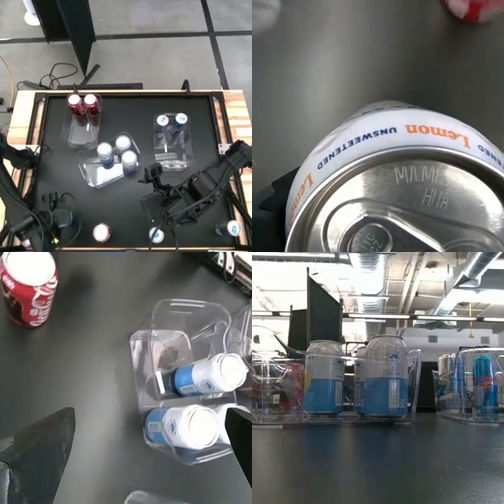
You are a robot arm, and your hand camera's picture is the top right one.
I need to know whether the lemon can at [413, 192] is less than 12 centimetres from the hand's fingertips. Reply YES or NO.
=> YES.
